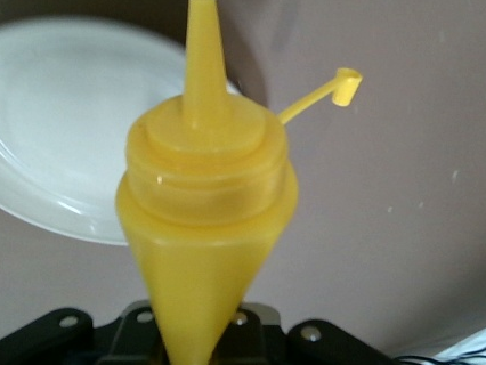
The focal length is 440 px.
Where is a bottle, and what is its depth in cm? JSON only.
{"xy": [202, 193], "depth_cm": 9.1}
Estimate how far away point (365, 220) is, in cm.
35.6
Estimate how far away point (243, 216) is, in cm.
9.5
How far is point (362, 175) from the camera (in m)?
0.32
